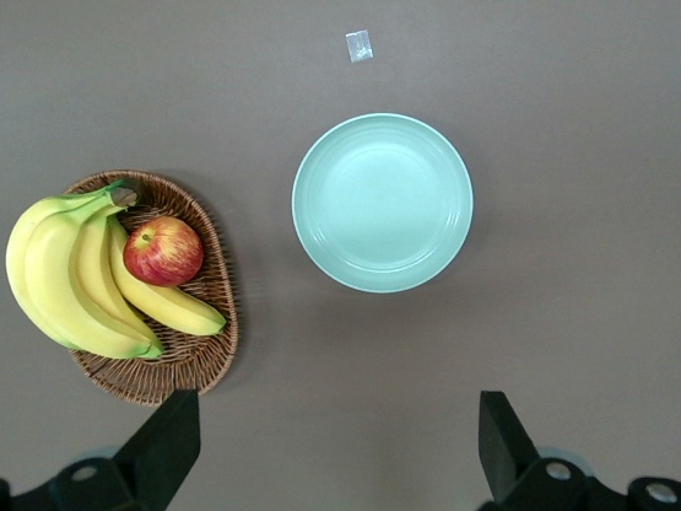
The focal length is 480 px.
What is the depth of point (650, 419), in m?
0.58
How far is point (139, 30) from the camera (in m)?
0.51
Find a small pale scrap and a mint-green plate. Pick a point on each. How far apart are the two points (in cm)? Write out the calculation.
Small pale scrap: at (360, 47), depth ≈ 50.9 cm
Mint-green plate: at (382, 203), depth ≈ 53.5 cm
Offset across the image ≈ 16.8 cm
Depth offset = 53.5 - 50.9 = 2.6 cm
Distance = √(offset across the image² + depth offset²) = √(16.8² + 2.6²) = 17.0 cm
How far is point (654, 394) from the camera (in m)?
0.58
